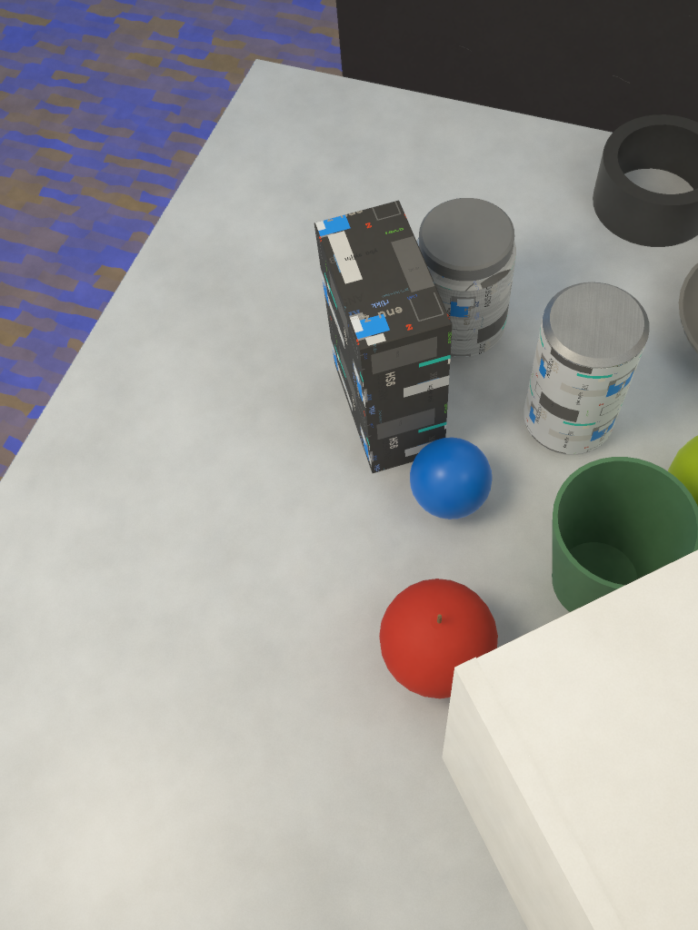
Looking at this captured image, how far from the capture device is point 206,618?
61.8cm

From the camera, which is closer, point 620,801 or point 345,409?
point 620,801

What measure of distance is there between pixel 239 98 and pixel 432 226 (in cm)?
33.3

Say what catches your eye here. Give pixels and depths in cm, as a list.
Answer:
- can (583, 366): 55.4 cm
- ball (451, 478): 59.5 cm

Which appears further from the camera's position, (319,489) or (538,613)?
(319,489)

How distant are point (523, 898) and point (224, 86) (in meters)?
1.708

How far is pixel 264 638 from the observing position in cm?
60.9

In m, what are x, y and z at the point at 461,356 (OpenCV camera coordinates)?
(0.087, -0.084, 0.694)

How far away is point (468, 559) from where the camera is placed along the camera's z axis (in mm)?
625

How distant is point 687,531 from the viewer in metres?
0.531

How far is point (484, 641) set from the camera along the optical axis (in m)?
0.540

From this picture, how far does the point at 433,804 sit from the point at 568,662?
22.6 centimetres

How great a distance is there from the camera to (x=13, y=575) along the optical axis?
643mm

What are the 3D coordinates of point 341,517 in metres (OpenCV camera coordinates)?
(-0.006, 0.038, 0.646)

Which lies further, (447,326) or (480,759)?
(447,326)

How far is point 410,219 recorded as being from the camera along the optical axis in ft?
2.528

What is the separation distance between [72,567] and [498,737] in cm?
38.5

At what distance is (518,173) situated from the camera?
2.578 ft
